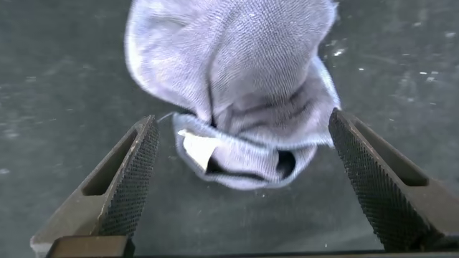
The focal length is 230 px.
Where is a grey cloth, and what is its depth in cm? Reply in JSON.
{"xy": [222, 58], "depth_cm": 11.4}
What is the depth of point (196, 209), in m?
0.228
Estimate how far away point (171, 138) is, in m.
0.192
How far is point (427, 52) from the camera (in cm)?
19.7
